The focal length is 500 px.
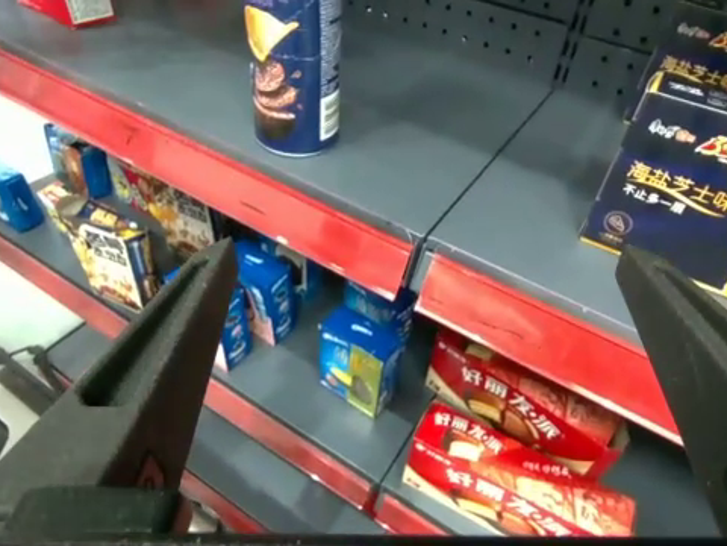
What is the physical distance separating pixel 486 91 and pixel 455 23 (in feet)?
0.324

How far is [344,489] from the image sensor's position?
615mm

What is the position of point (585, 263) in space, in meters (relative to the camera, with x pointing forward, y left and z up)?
(0.295, -0.136, 0.006)

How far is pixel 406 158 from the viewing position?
369 mm

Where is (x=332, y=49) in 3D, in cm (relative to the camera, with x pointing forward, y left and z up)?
(32.0, 1.9, 14.4)

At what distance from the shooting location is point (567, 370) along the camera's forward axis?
27.5 cm

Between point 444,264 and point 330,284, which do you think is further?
point 330,284

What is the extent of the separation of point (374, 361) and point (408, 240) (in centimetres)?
28.9

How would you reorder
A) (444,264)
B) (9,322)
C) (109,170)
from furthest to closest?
(9,322) > (109,170) > (444,264)

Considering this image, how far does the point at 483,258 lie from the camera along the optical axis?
0.294 meters

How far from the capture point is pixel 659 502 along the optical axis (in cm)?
57.5

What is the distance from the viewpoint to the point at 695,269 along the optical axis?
27.8cm

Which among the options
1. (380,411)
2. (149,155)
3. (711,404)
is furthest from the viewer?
(380,411)

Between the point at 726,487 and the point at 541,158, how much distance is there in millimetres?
332

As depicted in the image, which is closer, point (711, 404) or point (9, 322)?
point (711, 404)

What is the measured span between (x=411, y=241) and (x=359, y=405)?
1.268 feet

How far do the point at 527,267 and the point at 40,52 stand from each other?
1.517ft

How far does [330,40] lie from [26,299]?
1368 mm

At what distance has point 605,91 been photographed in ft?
1.462

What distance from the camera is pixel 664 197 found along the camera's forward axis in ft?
0.866

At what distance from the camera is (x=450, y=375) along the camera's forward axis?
63.5 cm

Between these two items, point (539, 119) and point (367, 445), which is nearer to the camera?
point (539, 119)

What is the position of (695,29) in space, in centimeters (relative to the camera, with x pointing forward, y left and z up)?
(35.3, -25.0, 18.3)
